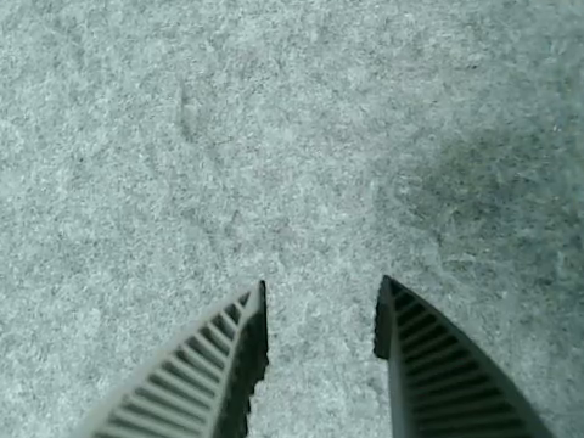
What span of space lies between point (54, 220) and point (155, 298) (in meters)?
0.066

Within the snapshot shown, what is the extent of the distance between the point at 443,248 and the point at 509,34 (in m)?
0.090

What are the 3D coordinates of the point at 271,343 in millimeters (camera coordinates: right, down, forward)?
(-8, 51, 224)

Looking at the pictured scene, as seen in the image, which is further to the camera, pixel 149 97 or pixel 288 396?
pixel 149 97

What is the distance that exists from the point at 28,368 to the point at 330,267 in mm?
147

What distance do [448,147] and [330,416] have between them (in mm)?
115

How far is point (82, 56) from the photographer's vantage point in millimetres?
276

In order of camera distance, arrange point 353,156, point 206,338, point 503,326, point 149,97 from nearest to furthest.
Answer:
point 206,338 → point 503,326 → point 353,156 → point 149,97

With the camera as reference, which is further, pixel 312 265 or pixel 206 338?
pixel 312 265

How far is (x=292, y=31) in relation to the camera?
0.245 m

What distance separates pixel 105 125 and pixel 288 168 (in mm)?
96

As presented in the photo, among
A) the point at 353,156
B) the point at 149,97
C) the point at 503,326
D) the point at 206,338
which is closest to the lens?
the point at 206,338

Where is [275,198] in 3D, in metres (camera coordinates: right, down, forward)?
(-0.007, -0.009, 0.234)

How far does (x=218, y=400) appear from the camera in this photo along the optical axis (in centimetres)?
9.3

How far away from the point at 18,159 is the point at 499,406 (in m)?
0.259

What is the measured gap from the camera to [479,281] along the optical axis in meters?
0.205

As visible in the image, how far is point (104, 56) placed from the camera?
272 mm

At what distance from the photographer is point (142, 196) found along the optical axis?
25.3cm

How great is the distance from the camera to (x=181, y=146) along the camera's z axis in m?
0.251

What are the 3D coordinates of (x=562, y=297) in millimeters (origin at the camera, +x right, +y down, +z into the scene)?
(98, 28, 197)

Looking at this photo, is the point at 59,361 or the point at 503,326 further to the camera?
the point at 59,361

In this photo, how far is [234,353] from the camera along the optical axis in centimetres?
10.5

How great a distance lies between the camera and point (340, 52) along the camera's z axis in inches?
9.32
